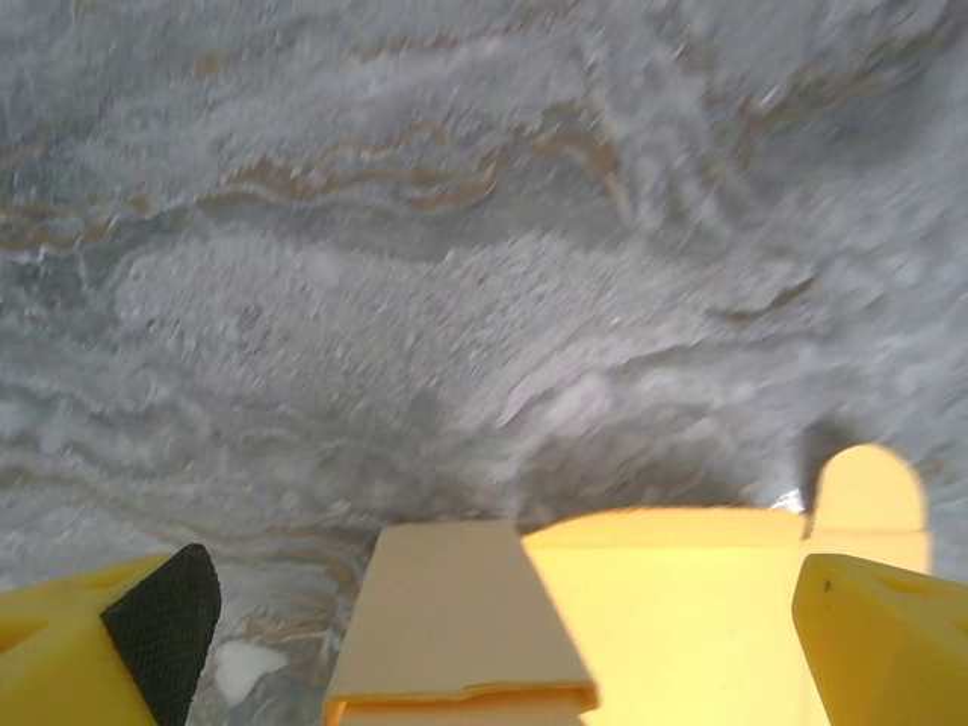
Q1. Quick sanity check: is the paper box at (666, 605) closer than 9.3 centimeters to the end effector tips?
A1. No.

